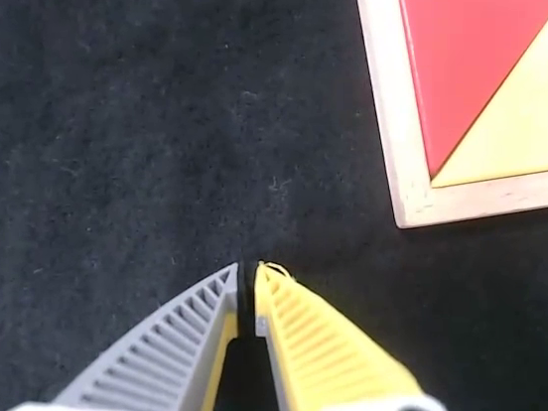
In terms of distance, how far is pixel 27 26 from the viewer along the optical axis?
0.143 m

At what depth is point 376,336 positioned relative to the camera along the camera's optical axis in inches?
5.31

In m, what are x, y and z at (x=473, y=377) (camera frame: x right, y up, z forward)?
(0.058, -0.050, 0.134)

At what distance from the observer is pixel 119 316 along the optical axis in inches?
5.30

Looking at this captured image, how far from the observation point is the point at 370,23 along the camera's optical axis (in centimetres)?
13.8

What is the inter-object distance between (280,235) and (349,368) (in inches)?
2.19

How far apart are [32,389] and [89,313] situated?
0.027 m

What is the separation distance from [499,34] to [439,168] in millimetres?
45

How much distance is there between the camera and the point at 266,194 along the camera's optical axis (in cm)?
13.9

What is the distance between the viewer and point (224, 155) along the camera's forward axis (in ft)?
0.458

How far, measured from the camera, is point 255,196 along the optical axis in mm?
138

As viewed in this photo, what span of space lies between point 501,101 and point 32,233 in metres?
0.146

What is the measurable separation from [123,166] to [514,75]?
0.121 meters

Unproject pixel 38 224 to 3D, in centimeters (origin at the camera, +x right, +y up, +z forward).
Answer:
(-7.2, -0.6, 13.7)

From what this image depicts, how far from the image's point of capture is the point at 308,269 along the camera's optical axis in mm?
136

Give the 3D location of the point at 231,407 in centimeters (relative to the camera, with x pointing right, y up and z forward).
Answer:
(-1.2, -5.9, 13.2)

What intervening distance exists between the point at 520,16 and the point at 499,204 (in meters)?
0.057

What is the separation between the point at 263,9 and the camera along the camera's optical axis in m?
0.144
